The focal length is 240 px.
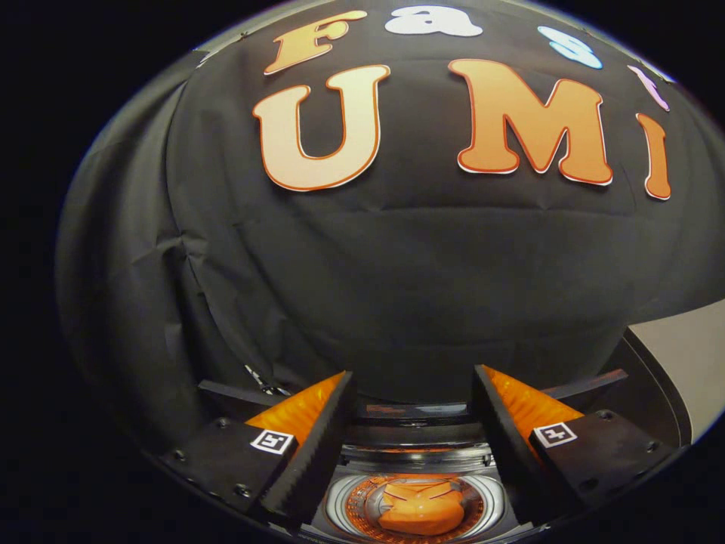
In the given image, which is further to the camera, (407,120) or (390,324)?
(390,324)

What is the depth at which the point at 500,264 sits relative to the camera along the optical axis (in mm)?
448

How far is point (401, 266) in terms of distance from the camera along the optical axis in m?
0.505

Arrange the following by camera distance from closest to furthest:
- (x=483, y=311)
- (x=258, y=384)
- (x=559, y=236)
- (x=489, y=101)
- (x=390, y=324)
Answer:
1. (x=489, y=101)
2. (x=559, y=236)
3. (x=483, y=311)
4. (x=390, y=324)
5. (x=258, y=384)

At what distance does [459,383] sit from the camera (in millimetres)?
622

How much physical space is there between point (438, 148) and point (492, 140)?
10.8cm

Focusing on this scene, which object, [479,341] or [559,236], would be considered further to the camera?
[479,341]

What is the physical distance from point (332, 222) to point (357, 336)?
1.099ft

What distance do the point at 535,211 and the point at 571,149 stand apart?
193 mm

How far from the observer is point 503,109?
0.984 ft

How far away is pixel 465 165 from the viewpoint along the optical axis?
0.379m

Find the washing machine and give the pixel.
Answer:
(334, 508)

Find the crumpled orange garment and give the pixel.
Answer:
(421, 508)

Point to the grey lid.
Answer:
[700,359]

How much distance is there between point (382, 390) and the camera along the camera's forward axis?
70.5 cm

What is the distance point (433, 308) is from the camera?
52.9 cm

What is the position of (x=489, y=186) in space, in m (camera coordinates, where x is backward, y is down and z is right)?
(-0.387, -0.190, 0.231)

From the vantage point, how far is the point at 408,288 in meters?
0.522

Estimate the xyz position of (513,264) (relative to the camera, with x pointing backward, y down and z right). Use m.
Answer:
(-0.440, -0.019, 0.315)

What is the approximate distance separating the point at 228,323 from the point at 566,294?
0.884 meters
